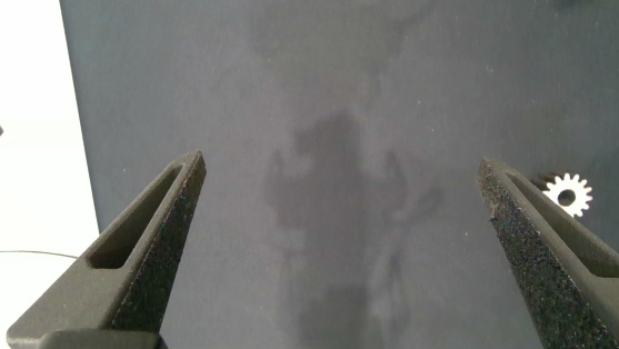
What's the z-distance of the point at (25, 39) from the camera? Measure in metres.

0.335

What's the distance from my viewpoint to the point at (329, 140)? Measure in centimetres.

33.4

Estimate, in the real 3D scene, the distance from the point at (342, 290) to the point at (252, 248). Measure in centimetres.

9.8

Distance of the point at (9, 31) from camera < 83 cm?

Yes

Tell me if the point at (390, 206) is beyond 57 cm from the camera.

No

